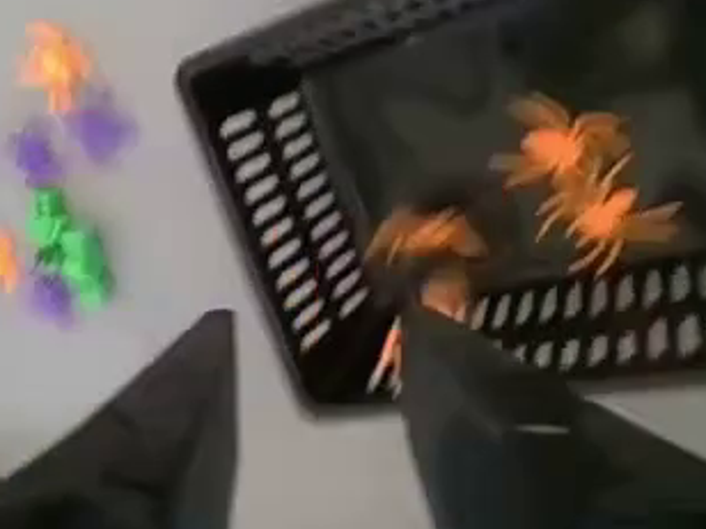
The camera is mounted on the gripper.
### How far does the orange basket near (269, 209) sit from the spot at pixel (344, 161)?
3.6 cm.

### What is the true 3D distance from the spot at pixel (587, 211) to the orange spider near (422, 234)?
4.8 cm.

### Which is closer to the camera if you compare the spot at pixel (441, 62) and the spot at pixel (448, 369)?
The spot at pixel (448, 369).

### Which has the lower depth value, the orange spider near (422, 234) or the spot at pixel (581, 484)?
The spot at pixel (581, 484).

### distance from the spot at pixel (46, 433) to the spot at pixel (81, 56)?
18.2 cm.

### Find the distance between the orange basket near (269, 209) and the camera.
21.8 cm.

